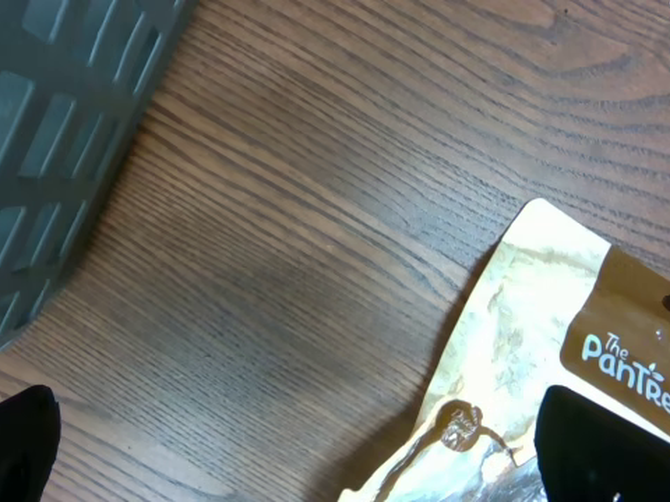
In a straight line, how far is the packet from the fingertips? Answer in a sentence.
Answer: Measured at the fingertips, my distance to the packet is 6.4 in.
